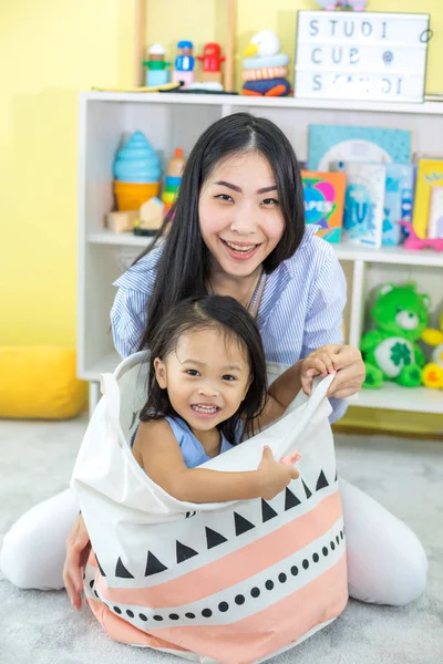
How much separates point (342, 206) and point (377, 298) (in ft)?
1.06

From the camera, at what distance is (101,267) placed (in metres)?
2.42

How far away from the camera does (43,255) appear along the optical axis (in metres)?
2.62

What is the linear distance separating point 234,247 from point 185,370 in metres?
0.25

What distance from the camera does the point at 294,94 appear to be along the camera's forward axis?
2.23 m

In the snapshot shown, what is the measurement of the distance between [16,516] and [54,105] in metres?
1.23

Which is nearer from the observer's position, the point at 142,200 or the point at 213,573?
the point at 213,573

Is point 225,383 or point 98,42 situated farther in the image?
point 98,42

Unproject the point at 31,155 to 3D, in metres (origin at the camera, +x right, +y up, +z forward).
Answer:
(-0.55, 0.51, 2.54)

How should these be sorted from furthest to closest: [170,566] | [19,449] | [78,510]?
[19,449]
[78,510]
[170,566]

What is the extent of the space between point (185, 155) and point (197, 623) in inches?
59.7

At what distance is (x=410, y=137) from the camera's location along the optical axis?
2367 mm

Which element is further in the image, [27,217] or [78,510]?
[27,217]

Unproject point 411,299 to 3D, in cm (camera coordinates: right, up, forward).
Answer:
(51, 9, 237)

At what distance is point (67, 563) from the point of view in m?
1.40

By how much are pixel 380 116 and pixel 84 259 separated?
2.91 feet

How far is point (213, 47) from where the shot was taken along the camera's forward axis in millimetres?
2320

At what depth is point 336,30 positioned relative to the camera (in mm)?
2199

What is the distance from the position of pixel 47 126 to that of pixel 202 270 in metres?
1.27

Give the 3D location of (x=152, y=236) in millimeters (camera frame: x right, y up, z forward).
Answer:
(-182, 252, 2318)

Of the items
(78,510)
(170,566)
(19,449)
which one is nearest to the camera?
(170,566)

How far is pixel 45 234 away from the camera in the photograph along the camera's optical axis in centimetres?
260

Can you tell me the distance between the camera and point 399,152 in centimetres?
237
